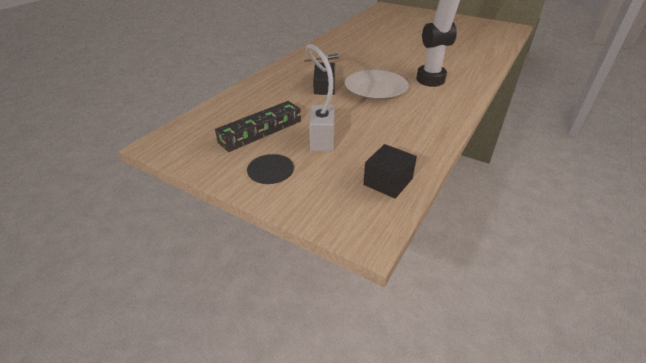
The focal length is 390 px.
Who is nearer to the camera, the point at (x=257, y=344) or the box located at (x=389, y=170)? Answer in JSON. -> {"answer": "box located at (x=389, y=170)"}
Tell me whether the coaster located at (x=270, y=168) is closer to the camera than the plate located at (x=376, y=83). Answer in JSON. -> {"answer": true}
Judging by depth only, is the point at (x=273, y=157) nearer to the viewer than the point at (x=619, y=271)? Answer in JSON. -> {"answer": true}
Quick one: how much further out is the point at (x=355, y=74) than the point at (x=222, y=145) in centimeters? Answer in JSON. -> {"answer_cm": 24.6}
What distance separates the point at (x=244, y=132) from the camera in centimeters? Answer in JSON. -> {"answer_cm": 84.6}
